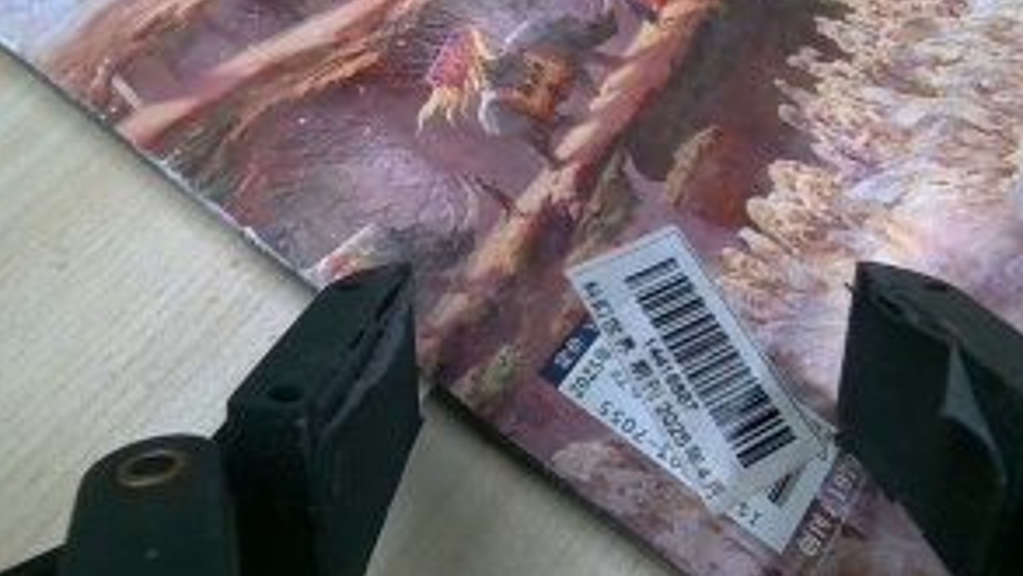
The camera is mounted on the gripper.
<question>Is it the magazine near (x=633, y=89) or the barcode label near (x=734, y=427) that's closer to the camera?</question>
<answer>barcode label</answer>
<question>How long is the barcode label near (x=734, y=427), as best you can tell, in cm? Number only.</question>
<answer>4.1</answer>
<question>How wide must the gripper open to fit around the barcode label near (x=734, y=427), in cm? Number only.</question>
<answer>1.9</answer>
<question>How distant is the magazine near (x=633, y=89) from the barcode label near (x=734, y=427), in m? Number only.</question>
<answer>0.059</answer>
